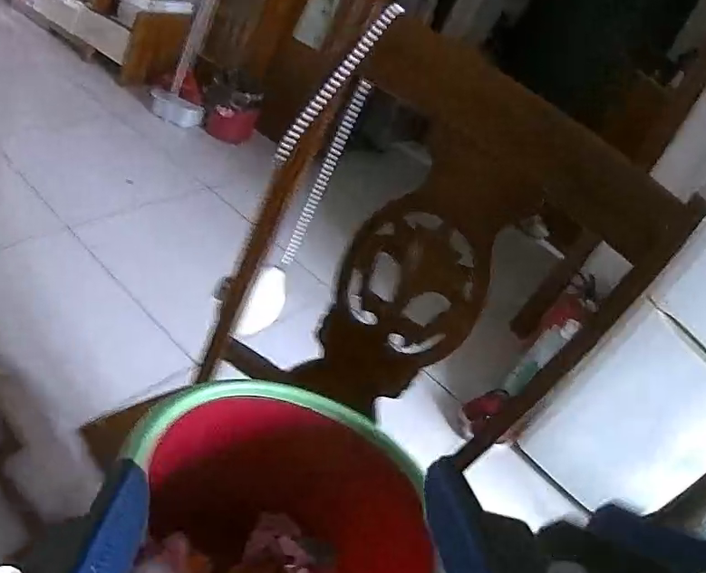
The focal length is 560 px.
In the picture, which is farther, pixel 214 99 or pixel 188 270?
pixel 214 99

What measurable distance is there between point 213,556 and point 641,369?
4.084ft

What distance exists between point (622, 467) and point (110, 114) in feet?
7.355

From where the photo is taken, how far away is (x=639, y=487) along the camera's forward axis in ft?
4.702

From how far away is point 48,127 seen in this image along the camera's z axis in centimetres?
181.0

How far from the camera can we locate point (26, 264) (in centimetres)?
128.0

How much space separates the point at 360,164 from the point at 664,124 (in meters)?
1.424

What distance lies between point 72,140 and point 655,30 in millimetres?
3339

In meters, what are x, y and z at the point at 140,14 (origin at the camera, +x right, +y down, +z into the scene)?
(-0.893, -1.213, 2.116)

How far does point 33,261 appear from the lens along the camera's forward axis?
4.252 feet

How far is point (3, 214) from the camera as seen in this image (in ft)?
4.501

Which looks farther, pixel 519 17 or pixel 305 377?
pixel 519 17

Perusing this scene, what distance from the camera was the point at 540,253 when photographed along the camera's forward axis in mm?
2835

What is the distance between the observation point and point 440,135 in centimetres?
55.7

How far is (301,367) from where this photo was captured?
2.248ft

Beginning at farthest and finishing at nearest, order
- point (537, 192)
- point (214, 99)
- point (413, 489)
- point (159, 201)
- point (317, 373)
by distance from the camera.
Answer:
point (214, 99), point (159, 201), point (317, 373), point (537, 192), point (413, 489)

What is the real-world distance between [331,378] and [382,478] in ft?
0.759

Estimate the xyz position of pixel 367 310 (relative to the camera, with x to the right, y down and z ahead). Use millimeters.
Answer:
(17, 27, 635)

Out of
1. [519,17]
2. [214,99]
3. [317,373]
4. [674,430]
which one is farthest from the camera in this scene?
[519,17]

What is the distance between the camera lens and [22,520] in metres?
0.201

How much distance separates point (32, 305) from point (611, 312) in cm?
122.9

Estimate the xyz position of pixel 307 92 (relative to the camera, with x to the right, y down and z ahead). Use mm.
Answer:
(-178, -826, 2275)

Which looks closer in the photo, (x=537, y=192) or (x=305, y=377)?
(x=537, y=192)
